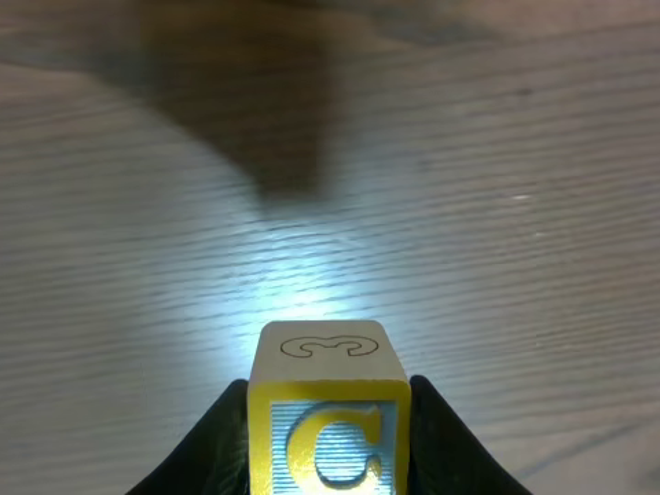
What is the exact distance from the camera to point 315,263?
0.513 ft

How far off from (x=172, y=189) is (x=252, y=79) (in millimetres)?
42

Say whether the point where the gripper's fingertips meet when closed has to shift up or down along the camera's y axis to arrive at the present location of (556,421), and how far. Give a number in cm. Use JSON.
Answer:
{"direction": "down", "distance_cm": 4.7}

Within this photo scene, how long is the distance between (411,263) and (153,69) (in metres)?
0.104

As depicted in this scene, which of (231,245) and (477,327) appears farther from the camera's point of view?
(477,327)

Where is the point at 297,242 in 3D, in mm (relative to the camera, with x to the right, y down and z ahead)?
(-11, -2, 152)

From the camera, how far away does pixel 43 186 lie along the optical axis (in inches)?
5.19

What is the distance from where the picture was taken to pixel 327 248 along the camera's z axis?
155mm

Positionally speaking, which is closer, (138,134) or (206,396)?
(138,134)

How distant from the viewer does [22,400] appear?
16.1 centimetres

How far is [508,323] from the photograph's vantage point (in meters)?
0.181

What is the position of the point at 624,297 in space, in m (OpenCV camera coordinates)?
(0.121, 0.021, 0.185)

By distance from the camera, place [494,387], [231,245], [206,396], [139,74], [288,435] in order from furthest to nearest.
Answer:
[494,387], [206,396], [231,245], [139,74], [288,435]

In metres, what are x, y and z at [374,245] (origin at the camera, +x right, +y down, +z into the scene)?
(0.016, -0.001, 0.157)

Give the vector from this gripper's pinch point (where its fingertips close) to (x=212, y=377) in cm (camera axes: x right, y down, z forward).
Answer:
(-4.2, 1.6, 7.4)

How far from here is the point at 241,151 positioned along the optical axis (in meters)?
0.137

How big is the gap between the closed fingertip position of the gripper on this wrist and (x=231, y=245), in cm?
7.1

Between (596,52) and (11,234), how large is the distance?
19.2 cm

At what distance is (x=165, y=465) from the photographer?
0.197ft

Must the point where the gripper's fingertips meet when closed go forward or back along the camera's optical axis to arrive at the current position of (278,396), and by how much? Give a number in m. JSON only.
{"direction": "back", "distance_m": 0.019}

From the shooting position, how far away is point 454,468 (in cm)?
6.1

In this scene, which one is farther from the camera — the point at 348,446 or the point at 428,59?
the point at 428,59

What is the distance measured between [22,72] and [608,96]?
0.178m

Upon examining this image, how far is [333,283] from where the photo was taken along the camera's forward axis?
161 millimetres

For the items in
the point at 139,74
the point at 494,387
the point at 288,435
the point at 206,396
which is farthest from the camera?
the point at 494,387

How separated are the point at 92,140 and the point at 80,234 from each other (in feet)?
0.101

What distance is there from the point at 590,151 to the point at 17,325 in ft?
0.674
